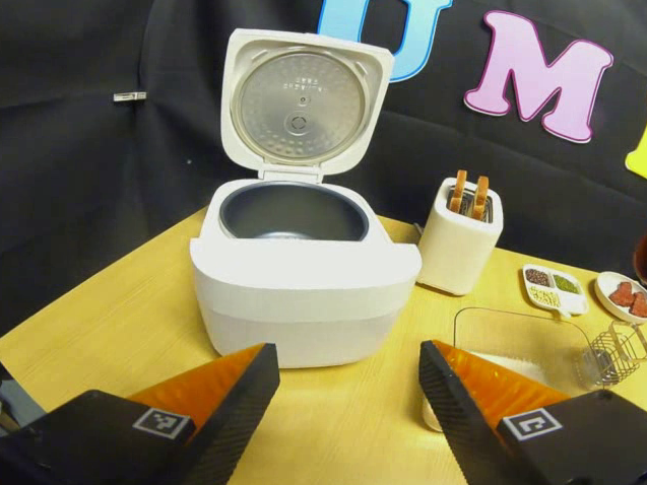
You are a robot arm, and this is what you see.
Q: Could you estimate how far the white rice cooker at pixel 303,275 is from the camera? I need it in centimeters. Round it. Don't use digits.
A: Twenty-eight centimetres.
Q: farther from camera: the white chopstick holder at pixel 460,239 than the round pale-wood table at pixel 343,447? (yes/no)
A: Yes.
Q: Give me the depth of the divided seasoning dish at pixel 555,288. I need it in centimeters. Round it. Don't use digits.
A: Fifty-five centimetres.
Q: Which lies at a shorter distance from the camera: point 455,238 or point 534,220?
A: Point 455,238.
Q: Which one is more distant from the lens: point 577,377 or point 174,157?
A: Point 174,157.
Q: the camera and point 545,229 less than 30 centimetres apart? (yes/no)
A: No.
Q: Could you work out the distance between the white chopstick holder at pixel 460,239 and the divided seasoning dish at pixel 555,288? I need it in centimeters. Round it. Don't use digits.
A: Thirty-one centimetres.
Q: In three-dimensional space, how far apart are the round pale-wood table at pixel 343,447 and the white rice cooker at pixel 303,275? I need it in centimeters. Round it. Don't use digits.
A: Twenty-three centimetres.
